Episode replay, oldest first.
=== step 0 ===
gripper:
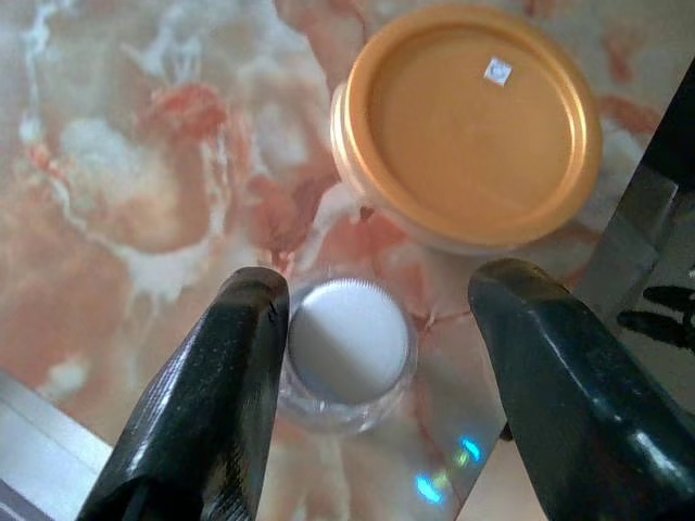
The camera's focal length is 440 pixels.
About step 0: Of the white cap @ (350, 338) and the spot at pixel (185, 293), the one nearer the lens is the white cap @ (350, 338).
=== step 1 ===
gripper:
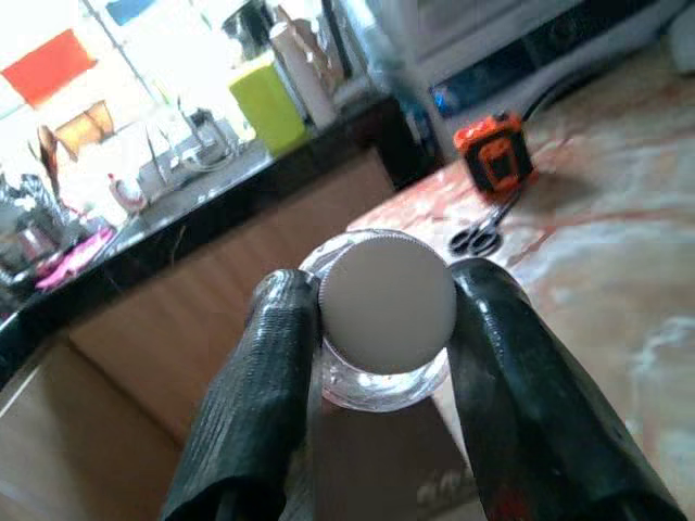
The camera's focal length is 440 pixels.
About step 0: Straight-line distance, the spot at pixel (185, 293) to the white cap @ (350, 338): 6.2 inches.
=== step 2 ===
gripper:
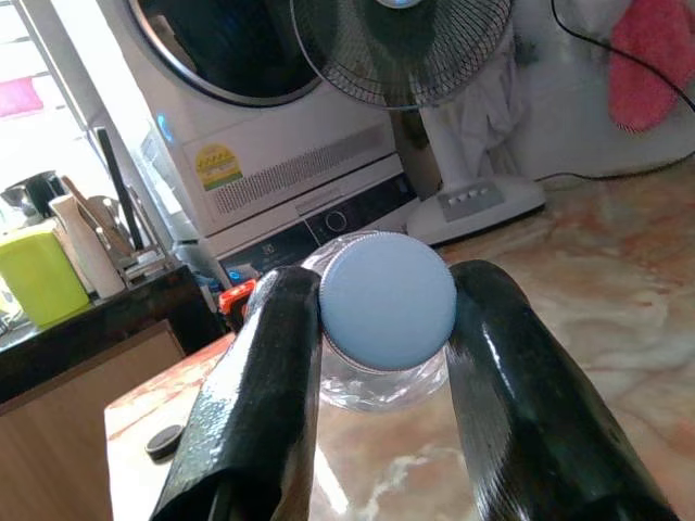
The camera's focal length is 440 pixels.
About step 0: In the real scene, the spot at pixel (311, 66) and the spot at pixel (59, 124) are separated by 5.6 inches, point to point.
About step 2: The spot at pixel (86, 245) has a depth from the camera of 37.2 inches.
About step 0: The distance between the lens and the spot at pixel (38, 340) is 8.4 inches.
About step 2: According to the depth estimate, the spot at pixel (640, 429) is 9.7 inches from the camera.
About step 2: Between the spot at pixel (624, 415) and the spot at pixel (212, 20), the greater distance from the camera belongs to the spot at pixel (212, 20).
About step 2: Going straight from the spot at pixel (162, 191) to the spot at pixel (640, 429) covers 42.4 inches.
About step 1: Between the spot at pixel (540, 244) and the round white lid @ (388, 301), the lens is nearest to the round white lid @ (388, 301).
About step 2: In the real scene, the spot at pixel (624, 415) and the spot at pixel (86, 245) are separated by 39.8 inches, point to point.
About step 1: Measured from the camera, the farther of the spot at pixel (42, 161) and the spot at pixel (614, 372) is the spot at pixel (42, 161).
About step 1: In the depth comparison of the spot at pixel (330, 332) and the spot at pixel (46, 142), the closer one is the spot at pixel (330, 332).
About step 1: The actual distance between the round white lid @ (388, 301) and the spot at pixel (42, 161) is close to 62.5 inches.
